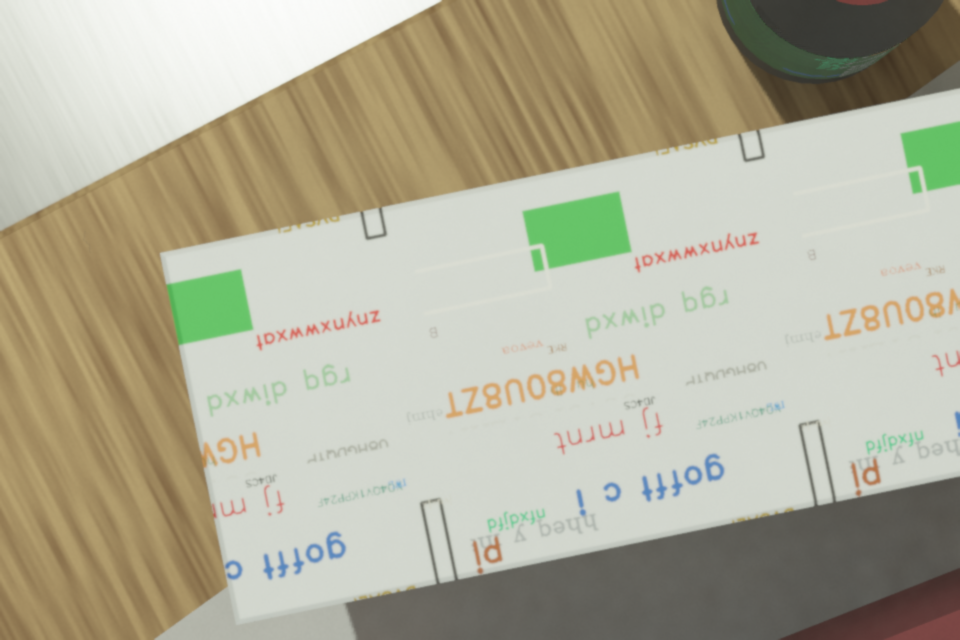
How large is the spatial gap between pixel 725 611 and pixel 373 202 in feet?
0.410

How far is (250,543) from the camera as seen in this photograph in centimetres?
51.1

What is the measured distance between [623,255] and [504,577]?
0.283 m

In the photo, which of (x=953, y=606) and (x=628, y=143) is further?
(x=628, y=143)

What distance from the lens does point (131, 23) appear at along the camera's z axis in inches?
60.36

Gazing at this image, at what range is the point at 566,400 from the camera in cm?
51.1

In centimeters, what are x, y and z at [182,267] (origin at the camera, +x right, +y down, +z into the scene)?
(-4.5, -0.8, 51.1)

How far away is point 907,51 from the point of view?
78.8cm

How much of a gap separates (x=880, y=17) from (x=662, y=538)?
5.88 inches

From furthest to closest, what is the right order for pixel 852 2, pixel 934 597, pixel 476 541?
pixel 934 597 > pixel 852 2 > pixel 476 541

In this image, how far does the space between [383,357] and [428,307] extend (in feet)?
0.033

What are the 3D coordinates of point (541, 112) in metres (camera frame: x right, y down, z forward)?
(0.014, -0.048, 0.787)

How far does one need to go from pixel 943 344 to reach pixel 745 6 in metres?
0.231

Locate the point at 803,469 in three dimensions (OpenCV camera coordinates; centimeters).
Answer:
(4.9, 2.3, 51.1)

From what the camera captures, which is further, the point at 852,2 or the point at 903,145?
the point at 852,2

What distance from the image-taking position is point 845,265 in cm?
51.1

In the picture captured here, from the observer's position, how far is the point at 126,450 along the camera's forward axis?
78.6 centimetres

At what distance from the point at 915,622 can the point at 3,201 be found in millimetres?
878

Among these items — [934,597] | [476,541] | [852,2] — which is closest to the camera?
[476,541]

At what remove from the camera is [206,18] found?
1.533 metres

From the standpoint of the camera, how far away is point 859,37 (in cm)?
70.3

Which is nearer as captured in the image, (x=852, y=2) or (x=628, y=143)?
(x=852, y=2)

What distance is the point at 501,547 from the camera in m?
0.511
